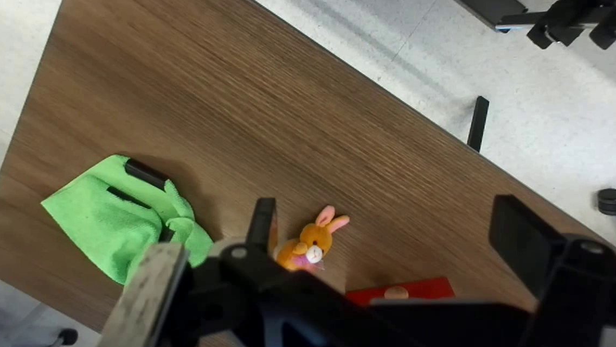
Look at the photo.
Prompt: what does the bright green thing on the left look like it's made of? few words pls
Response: Soft fabric

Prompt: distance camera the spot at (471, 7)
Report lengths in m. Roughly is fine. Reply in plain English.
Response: Somewhere near 0.98 m.

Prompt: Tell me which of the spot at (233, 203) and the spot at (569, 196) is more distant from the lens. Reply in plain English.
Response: The spot at (569, 196) is further away.

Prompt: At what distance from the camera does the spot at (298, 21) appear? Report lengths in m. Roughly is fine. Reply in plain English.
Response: Depth: 1.13 m.

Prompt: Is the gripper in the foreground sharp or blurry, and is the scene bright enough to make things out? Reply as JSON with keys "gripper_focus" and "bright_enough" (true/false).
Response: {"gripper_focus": "blurry", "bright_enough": true}

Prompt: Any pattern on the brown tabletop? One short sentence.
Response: It has a streaky wood grain running diagonally across the view.

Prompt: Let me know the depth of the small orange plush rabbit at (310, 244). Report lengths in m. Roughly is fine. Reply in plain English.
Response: The depth is 0.44 m.

